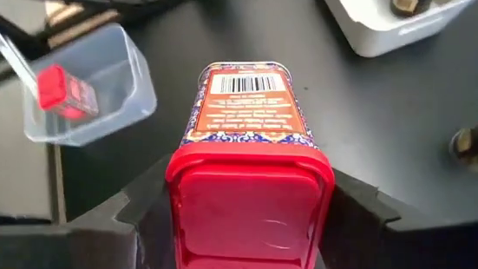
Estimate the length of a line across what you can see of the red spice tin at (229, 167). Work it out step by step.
Real size ≈ 4.4 cm
Opposite edges: (166, 167), (330, 167)
Size in the image = 330 - 166 = 164 px
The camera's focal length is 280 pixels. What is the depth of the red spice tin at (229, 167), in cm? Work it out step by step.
Distance = focal length * real size / size in the image = 280 * 4.4 / 164 = 7.5 cm
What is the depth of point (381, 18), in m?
0.409
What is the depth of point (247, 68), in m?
0.140
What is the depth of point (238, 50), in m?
0.472
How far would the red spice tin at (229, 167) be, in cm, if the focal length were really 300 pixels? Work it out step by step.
Distance = focal length * real size / size in the image = 300 * 4.4 / 164 = 8.0 cm
